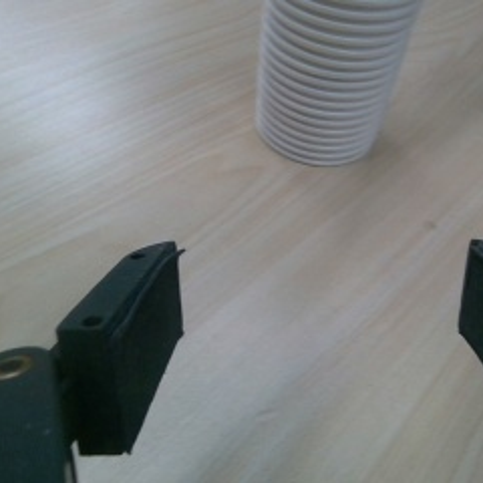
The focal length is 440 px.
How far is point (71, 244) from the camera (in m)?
0.19
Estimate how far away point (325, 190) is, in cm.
23.3
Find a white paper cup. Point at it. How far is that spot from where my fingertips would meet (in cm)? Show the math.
Where the fingertips would meet: pixel (317, 270), depth ≈ 11.4 cm
White paper cup: pixel (335, 41), depth ≈ 18.9 cm
Forward = object depth - fingertip depth = 18.9 - 11.4 = 7.5 cm
Right of the fingertips ≈ 1.4 cm
Down from the fingertips ≈ -9.5 cm
Straight-line distance = √(forward² + right² + down²) = √(7.5² + 1.4² + (-9.5)²) = 12.2 cm
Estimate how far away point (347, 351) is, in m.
0.18
